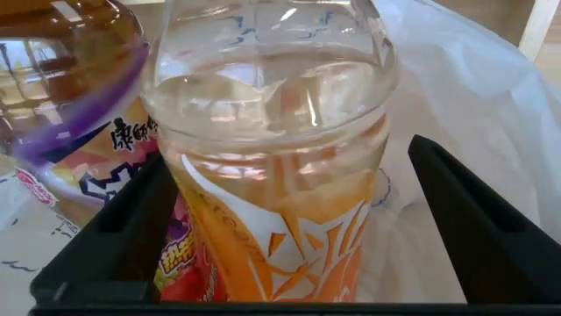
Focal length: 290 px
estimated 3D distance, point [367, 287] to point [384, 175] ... 0.099 m.
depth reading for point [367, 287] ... 0.172 m.
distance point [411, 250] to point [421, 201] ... 0.047 m.
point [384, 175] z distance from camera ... 0.240 m.
